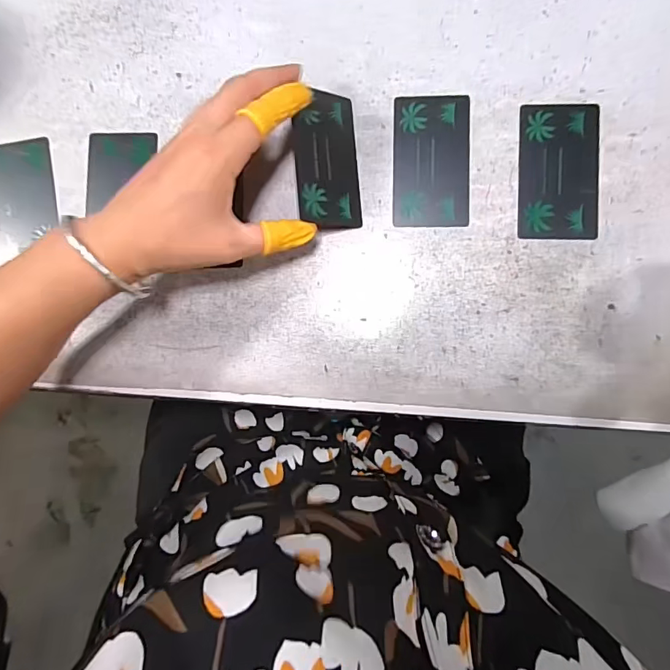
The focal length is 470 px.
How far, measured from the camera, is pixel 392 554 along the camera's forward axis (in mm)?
195

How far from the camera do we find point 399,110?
302mm

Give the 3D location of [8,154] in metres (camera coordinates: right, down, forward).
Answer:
(-0.231, -0.129, 0.326)

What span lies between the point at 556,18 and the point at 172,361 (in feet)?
1.113

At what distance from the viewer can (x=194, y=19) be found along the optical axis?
0.313 m

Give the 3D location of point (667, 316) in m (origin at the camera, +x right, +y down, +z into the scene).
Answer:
(0.206, -0.013, 0.288)

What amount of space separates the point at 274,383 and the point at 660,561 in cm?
28.4

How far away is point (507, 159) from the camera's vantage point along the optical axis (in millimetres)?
297

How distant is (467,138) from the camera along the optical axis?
29.9 cm

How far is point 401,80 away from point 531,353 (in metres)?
0.197

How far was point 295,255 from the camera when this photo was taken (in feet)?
1.014

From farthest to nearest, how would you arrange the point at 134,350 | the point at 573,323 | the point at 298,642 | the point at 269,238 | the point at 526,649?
the point at 134,350
the point at 573,323
the point at 269,238
the point at 526,649
the point at 298,642

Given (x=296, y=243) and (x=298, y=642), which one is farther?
(x=296, y=243)

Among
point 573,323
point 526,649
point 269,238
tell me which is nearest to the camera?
point 526,649

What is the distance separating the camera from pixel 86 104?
322mm

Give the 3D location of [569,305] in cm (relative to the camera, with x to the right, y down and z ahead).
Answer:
(14.7, -2.0, 29.3)

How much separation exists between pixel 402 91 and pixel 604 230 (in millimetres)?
158

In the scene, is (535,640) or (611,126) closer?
(535,640)

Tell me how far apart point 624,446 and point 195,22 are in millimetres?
541

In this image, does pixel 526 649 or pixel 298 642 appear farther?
pixel 526 649

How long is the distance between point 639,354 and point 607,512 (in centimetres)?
13.3

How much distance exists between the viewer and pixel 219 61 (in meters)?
0.313

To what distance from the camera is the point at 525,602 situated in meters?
0.187
